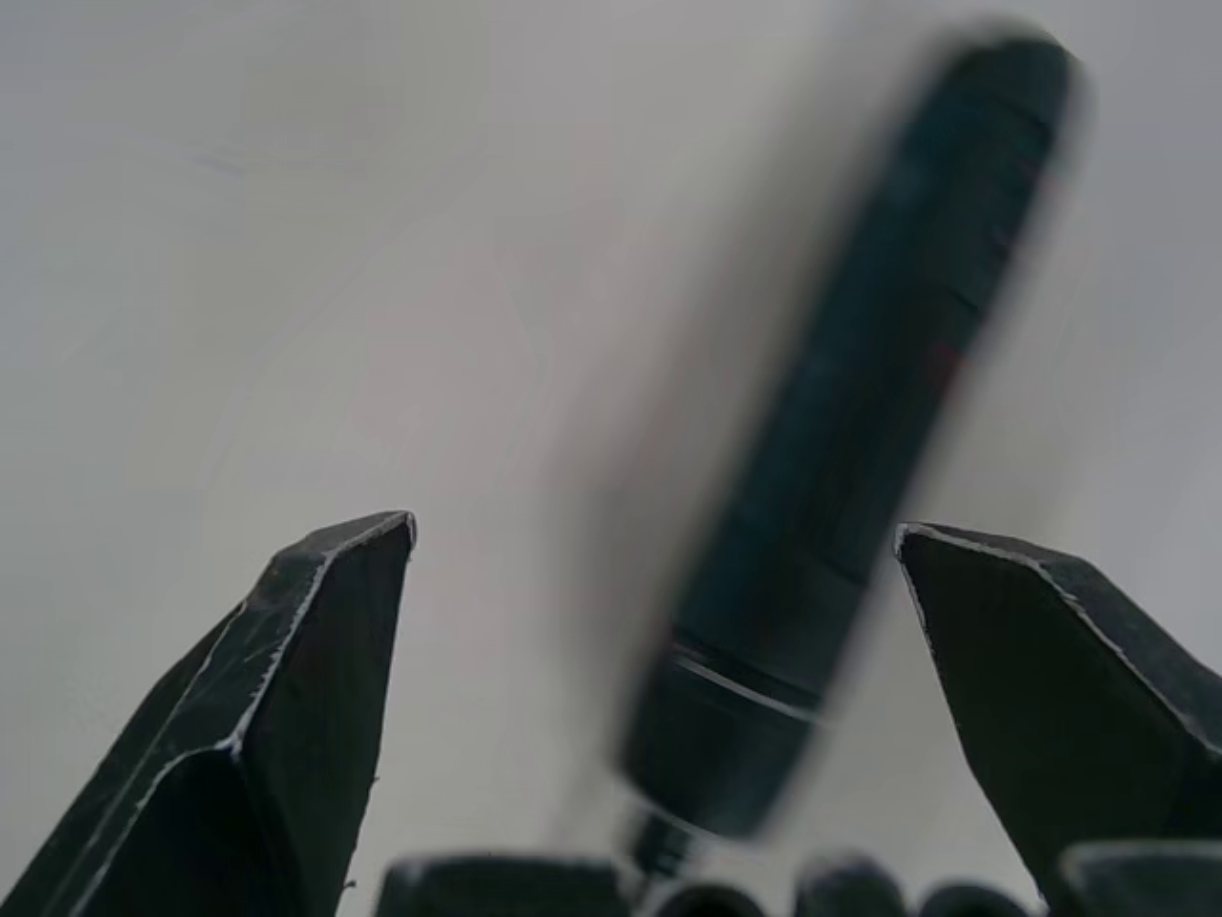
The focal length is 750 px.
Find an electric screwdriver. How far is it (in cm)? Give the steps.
Position in the image: (722, 717)
Endpoints: (762, 426), (904, 486)
Size in the image = sqrt((904 - 762)^2 + (486 - 426)^2) = 154 px
Physical size: about 2.8 cm
Distance from the camera = focal length * physical size / size in the image = 750 * 2.8 / 154 = 13.6 cm
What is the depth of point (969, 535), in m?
0.091
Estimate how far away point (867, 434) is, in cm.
13.3
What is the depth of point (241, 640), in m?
0.065
